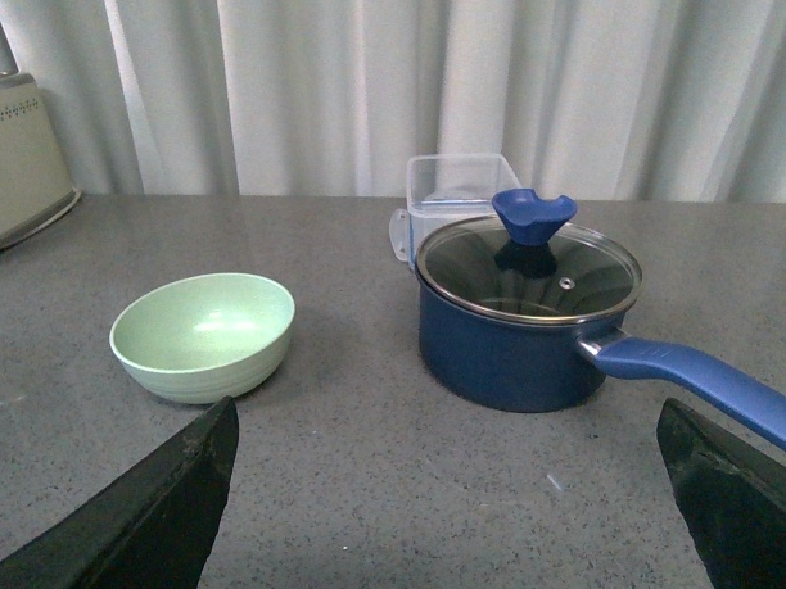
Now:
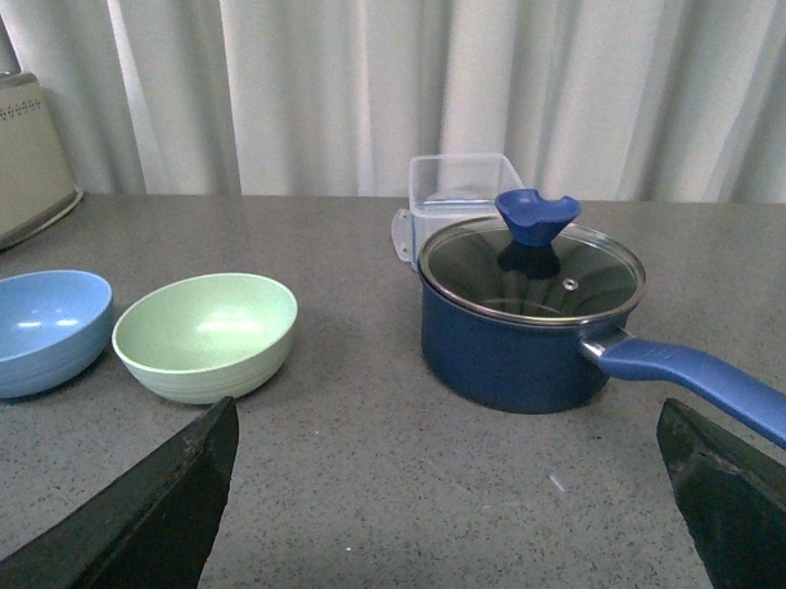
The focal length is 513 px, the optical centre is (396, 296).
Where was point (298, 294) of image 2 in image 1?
[296, 294]
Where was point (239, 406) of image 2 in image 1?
[238, 405]
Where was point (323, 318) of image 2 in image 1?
[320, 318]
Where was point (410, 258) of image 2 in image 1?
[407, 258]
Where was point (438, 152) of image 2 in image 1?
[436, 151]
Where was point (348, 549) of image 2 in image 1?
[345, 548]
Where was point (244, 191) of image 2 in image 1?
[242, 191]
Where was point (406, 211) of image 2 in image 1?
[404, 210]
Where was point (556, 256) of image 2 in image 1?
[553, 255]
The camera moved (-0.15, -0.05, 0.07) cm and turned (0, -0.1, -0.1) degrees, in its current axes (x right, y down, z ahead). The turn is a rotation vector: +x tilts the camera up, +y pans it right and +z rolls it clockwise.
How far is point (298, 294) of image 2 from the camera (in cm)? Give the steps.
Match in image 1: (296, 294)
Lens distortion: small
Corrected for the turn = (296, 294) rotated by (0, 0.1, 0.1) degrees = (297, 294)
Disparity in x = 297 - 298 = -1 px, too small to triangulate
Estimated depth ≈ 52.2 cm
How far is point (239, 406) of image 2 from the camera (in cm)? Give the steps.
Match in image 1: (238, 405)
Lens distortion: small
Corrected for the turn = (238, 405) rotated by (0, 0.1, 0.1) degrees = (239, 405)
Disparity in y = 405 - 406 = -1 px, too small to triangulate
Estimated depth ≈ 37.9 cm
